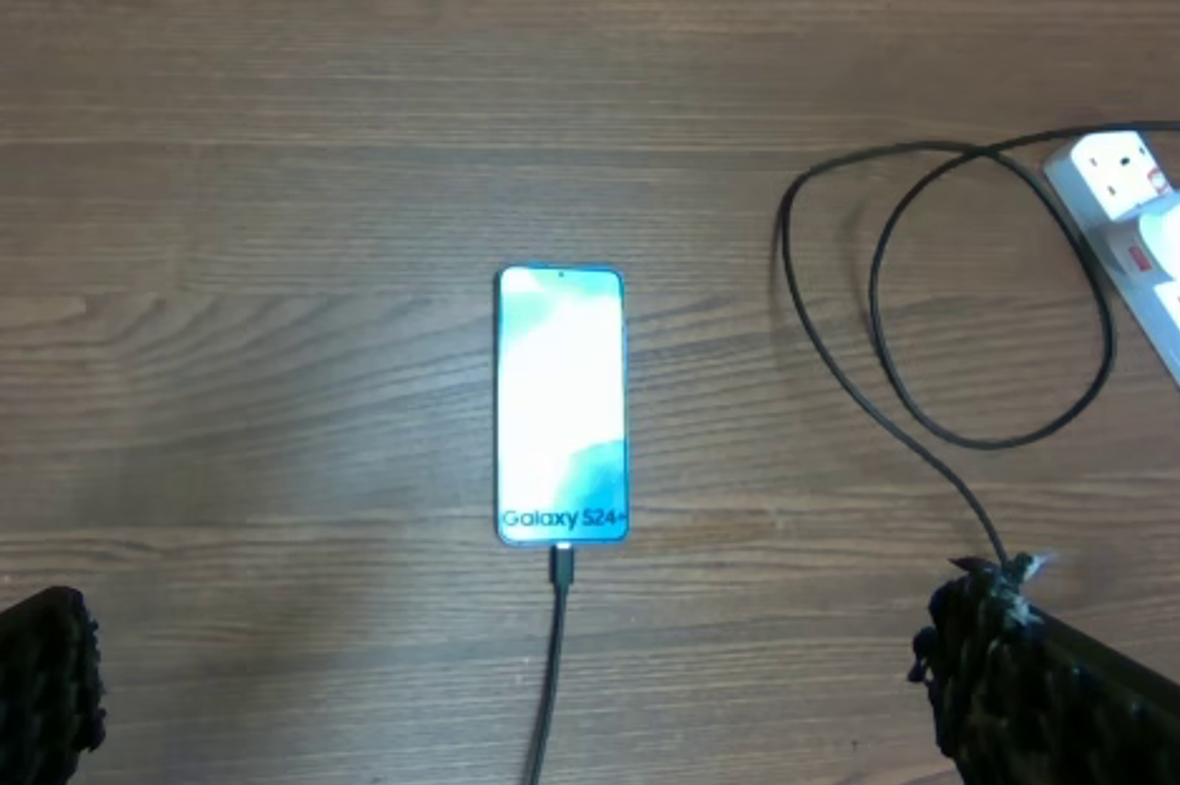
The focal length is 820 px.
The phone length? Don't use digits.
Six inches.

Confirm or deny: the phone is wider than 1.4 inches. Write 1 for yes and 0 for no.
1

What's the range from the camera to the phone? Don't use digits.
Nineteen inches.

